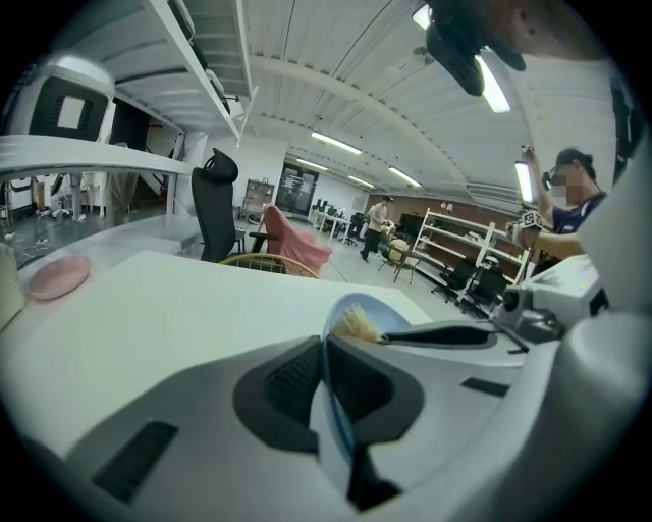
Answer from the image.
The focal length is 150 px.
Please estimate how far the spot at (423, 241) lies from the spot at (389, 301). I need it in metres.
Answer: 4.89 m
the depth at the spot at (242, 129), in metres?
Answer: 1.09 m
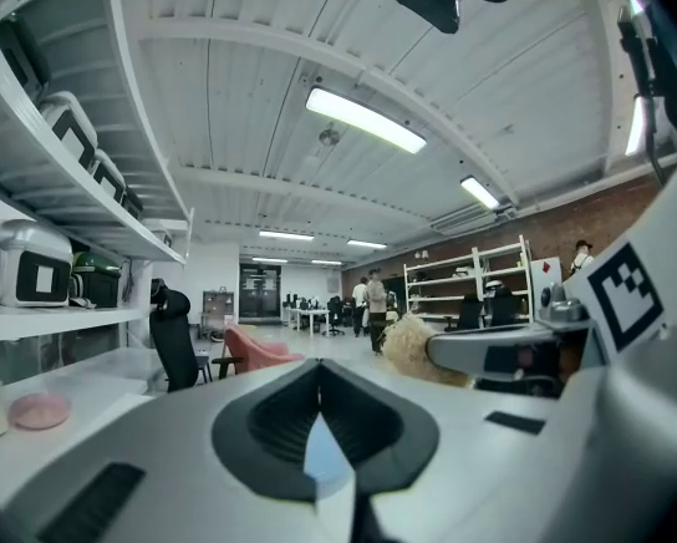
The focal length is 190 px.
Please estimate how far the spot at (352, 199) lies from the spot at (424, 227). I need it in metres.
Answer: 2.11 m
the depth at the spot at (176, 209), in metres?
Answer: 1.25 m
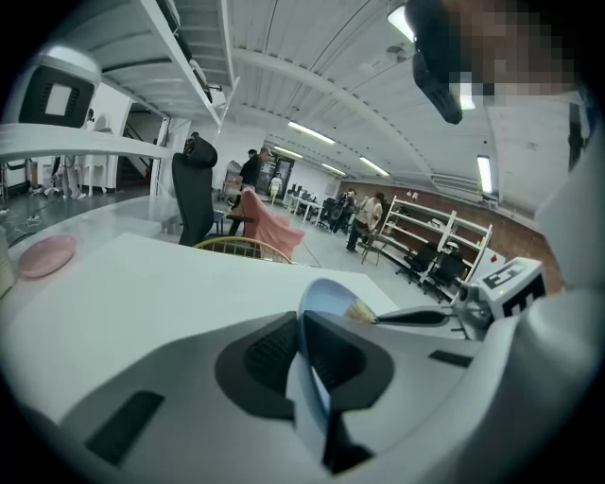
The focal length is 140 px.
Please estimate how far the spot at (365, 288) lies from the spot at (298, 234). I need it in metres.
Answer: 1.13 m
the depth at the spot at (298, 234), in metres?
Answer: 1.50 m
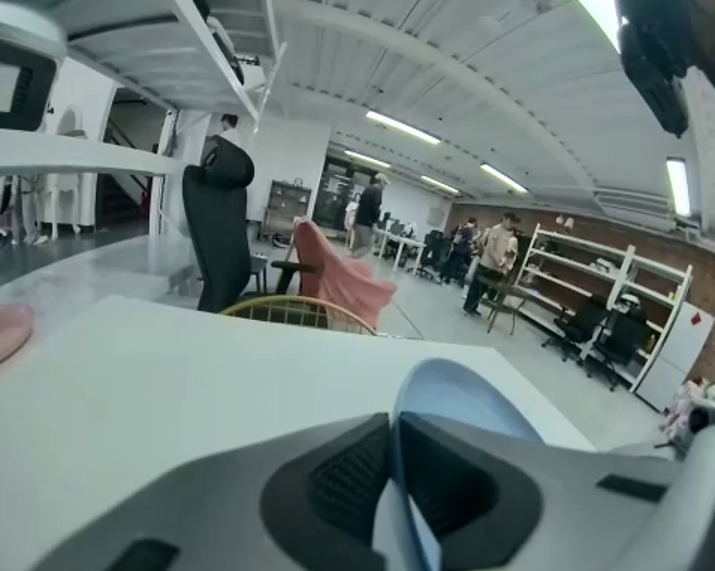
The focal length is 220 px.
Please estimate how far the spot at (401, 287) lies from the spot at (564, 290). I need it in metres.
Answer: 3.27 m
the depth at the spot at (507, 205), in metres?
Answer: 4.72 m
